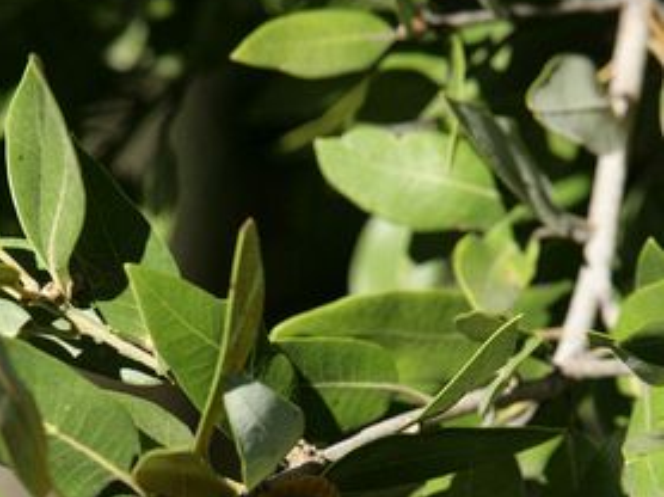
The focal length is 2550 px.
- Let me know the depth of the bare twig near (481, 400).
1) 26 cm
2) 38 cm
- 2)
- Does pixel (342, 132) lie beyond 27 cm of the camera?
1) No
2) Yes
- 2)
- distance from camera to pixel (371, 144)?
1) 26 cm
2) 46 cm
- 2)
- What depth does the camera see pixel (8, 445) at?
1) 54 cm
2) 12 cm
3) 20 cm
4) 33 cm
- 4)
- What's the 3D distance the bare twig near (481, 400) to pixel (660, 170)?
1) 23 cm
2) 14 cm
3) 63 cm
4) 38 cm
- 2)
- Estimate depth: pixel (660, 170).
1) 50 cm
2) 124 cm
3) 79 cm
4) 194 cm
- 1)
- What's the straight distance from pixel (342, 132) over to pixel (8, 445)?
1) 103 cm
2) 17 cm
3) 56 cm
4) 31 cm
- 2)
